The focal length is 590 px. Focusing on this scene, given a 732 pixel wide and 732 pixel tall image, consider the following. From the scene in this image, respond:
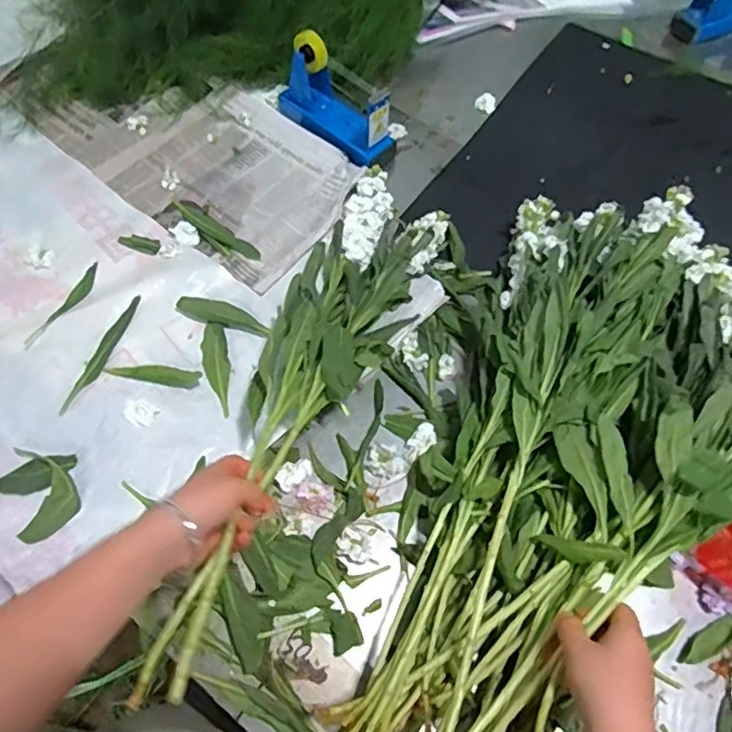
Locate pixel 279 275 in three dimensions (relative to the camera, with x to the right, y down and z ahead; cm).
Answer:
(-11.4, -12.0, 78.5)

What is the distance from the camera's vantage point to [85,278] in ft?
2.572

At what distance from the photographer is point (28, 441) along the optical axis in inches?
25.97

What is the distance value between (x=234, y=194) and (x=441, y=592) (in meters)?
0.620

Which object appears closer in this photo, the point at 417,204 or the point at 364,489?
the point at 364,489

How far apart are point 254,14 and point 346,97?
0.624 feet

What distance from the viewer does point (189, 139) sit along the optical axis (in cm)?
92.3

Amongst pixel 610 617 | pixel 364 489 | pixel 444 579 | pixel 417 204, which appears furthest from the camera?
pixel 417 204

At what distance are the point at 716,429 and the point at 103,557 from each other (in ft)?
1.820

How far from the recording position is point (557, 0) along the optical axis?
43.97 inches

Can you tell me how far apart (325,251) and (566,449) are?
1.284ft

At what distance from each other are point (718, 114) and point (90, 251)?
0.992 meters

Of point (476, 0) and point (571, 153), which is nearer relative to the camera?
point (571, 153)

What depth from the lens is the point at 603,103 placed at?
3.201 feet

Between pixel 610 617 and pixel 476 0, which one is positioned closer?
pixel 610 617

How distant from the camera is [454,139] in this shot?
96.2 cm

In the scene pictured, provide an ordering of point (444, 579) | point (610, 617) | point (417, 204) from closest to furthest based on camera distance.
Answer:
point (610, 617), point (444, 579), point (417, 204)

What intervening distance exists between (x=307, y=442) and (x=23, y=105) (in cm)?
72.8

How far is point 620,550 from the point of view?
529 mm

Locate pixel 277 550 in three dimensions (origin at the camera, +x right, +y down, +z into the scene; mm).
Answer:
(-93, 193, 621)

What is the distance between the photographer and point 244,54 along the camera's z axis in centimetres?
94.2

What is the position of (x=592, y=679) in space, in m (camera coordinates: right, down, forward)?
(0.166, 0.230, 0.435)

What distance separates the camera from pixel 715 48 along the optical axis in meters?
1.108
